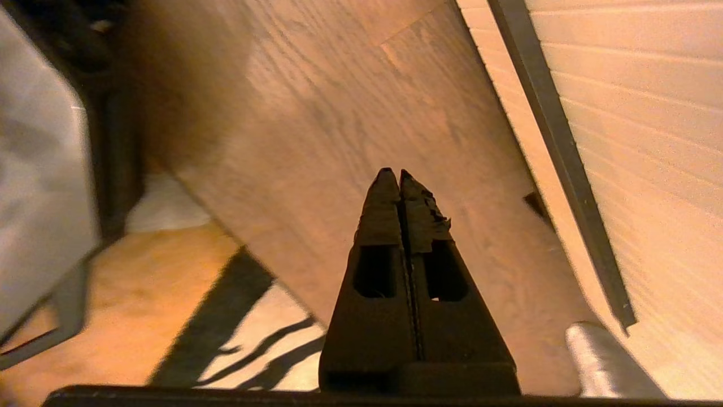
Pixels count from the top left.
Prompt: Say whether the spot at pixel <654, 238> is located less than 5 in from the camera that shot this.
Response: No.

Prompt: Depth reading at the wooden floor near <339, 113>? Roughly is fine.
Response: The z-distance from the camera to the wooden floor near <339, 113> is 21 in.

Prompt: Answer this for the image: the spot at pixel <194, 41> closer to the camera than the spot at pixel <630, 90>?
Response: No.

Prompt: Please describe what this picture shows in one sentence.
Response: A black two-fingered gripper points out over a wooden floor, with a white ridged panel on the right and a patterned orange, black and white surface at the lower left.

Prompt: Distance from the spot at pixel <654, 238> to the wooden floor near <339, 113>? Roughly is fine.
Response: The distance of the wooden floor near <339, 113> from the spot at pixel <654, 238> is about 16 in.

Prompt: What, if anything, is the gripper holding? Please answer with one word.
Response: Nothing

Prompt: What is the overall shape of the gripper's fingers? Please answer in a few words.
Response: Tapered towards narrow tips

